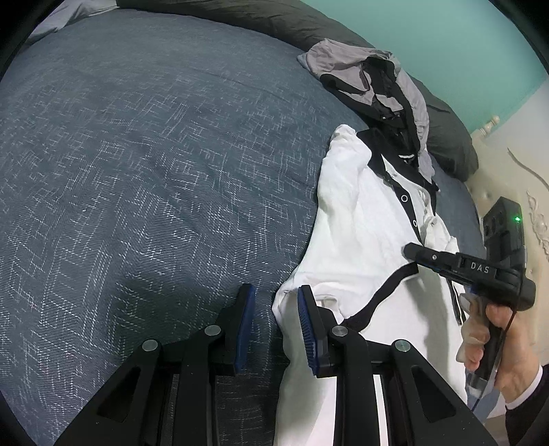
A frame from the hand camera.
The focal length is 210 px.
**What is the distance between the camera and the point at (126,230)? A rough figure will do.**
~12cm.

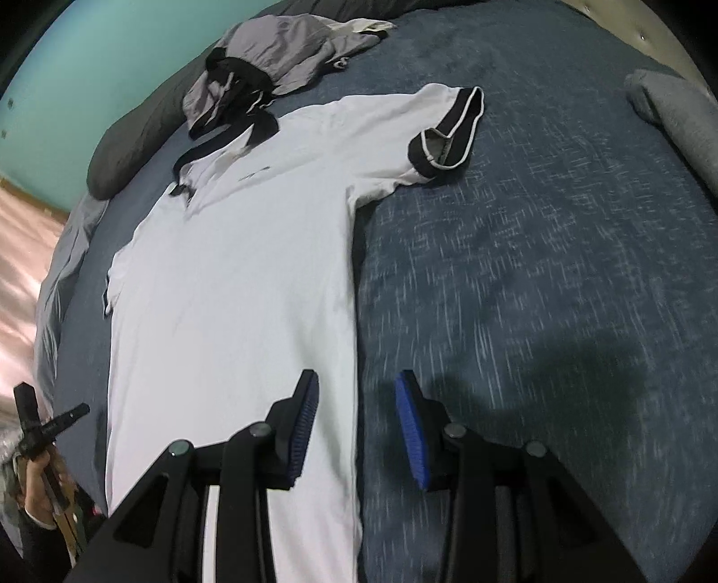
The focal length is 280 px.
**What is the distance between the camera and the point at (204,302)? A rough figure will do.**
~26cm.

